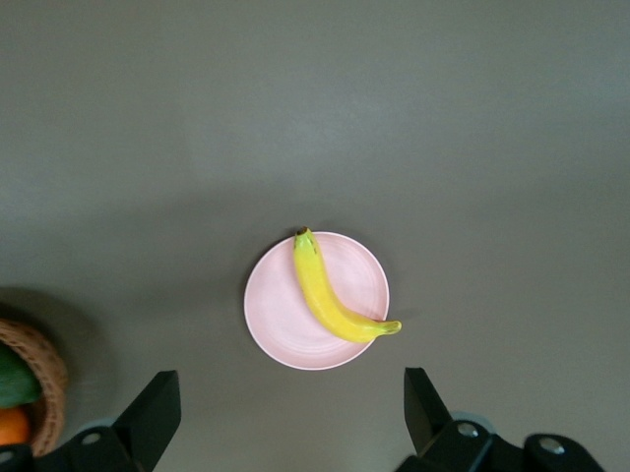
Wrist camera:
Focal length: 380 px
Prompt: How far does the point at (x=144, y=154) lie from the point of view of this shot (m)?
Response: 0.472 m

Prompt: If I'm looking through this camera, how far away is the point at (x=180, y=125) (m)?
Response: 0.471 m

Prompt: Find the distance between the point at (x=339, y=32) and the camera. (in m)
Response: 0.475 m

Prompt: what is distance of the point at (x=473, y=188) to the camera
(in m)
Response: 0.538 m

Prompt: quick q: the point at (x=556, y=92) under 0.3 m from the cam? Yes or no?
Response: no

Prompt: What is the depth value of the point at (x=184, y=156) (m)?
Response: 0.478 m

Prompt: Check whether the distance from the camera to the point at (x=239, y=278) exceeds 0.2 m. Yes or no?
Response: yes

